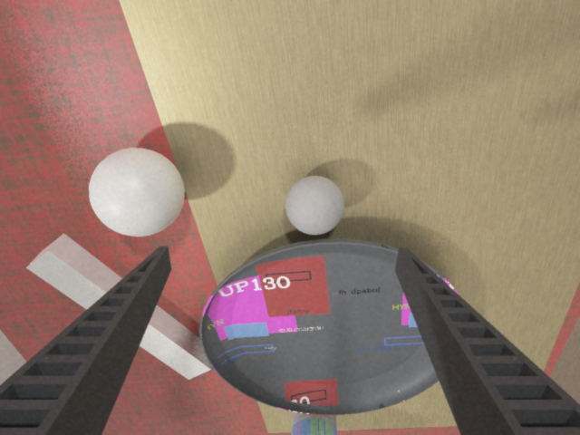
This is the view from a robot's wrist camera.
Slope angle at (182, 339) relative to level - 90°
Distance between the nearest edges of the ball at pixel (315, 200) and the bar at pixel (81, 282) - 16.7 centimetres
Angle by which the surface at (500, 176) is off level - 0°
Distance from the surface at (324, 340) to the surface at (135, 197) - 22.4 centimetres
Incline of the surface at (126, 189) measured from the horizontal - 36°
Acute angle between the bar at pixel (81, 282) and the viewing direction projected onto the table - 39°
